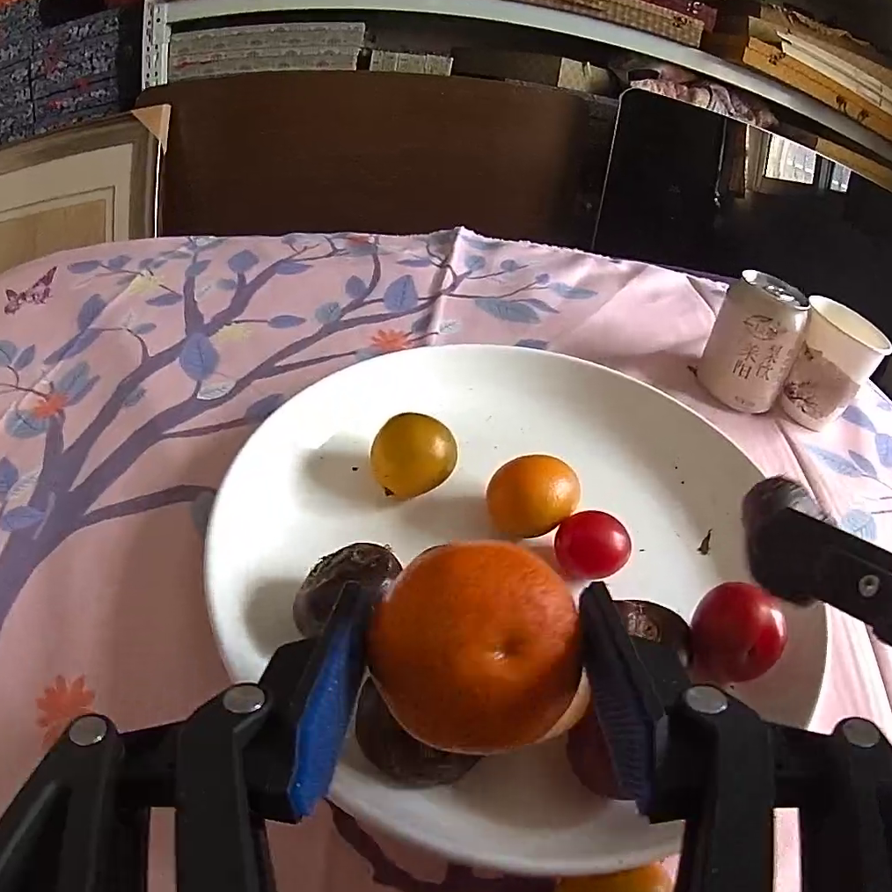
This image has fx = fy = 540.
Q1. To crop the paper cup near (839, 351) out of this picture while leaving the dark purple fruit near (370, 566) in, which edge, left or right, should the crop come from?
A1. right

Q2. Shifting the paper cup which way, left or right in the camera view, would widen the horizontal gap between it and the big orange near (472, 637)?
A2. right

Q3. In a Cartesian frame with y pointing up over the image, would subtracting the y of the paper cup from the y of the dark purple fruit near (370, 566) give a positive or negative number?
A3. negative

